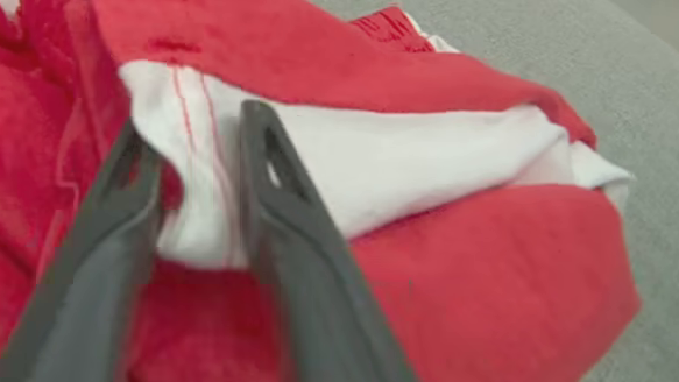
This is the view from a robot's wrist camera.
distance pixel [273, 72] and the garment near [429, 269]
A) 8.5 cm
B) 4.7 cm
B)
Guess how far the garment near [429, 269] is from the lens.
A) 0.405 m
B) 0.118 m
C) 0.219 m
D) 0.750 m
B)
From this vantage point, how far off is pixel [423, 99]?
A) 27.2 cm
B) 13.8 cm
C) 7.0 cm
B)
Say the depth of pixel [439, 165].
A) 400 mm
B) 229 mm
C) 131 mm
C)
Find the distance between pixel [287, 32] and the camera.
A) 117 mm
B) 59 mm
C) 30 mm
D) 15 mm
A)
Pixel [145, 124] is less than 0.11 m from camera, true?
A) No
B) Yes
B)
